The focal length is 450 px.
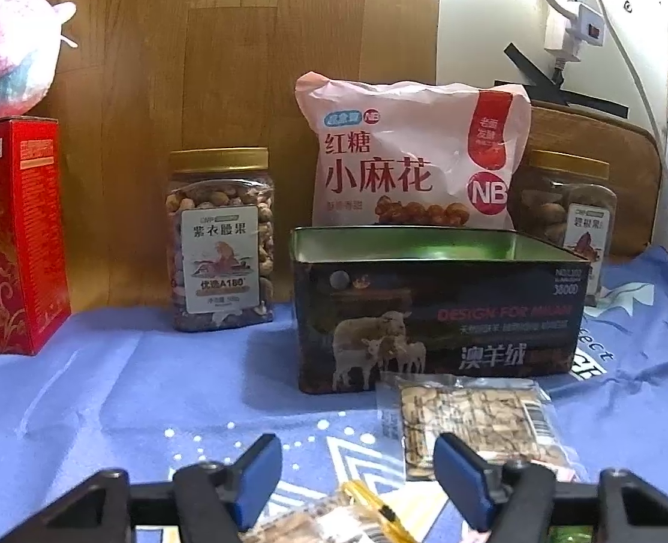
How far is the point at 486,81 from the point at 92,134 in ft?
1.426

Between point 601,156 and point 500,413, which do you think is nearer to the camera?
point 500,413

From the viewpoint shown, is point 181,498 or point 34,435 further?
point 34,435

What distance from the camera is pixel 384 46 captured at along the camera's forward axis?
17.17 inches

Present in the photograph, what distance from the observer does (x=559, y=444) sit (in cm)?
20.4

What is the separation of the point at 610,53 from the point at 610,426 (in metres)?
0.540

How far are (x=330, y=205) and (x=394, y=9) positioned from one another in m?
0.235

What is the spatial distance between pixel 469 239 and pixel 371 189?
0.100m

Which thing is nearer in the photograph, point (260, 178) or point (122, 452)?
point (122, 452)

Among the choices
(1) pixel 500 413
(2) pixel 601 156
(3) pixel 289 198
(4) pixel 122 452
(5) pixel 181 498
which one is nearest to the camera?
(5) pixel 181 498

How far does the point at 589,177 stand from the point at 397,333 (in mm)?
304

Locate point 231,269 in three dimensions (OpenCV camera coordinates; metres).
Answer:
(-0.086, -0.003, 0.369)

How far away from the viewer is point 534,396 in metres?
0.237

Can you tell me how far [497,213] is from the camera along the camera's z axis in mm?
407

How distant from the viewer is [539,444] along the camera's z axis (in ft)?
0.651

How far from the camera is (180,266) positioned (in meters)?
0.360

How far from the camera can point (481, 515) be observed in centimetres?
9.0

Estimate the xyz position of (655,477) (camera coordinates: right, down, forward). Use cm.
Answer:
(17.2, 10.4, 17.4)

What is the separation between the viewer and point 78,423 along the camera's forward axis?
0.704 feet

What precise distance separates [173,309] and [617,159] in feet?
1.886

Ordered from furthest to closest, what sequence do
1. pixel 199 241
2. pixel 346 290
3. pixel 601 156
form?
pixel 601 156 → pixel 199 241 → pixel 346 290

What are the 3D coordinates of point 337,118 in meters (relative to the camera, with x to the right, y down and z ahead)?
(0.002, -0.145, 0.405)

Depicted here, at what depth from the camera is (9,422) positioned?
210mm
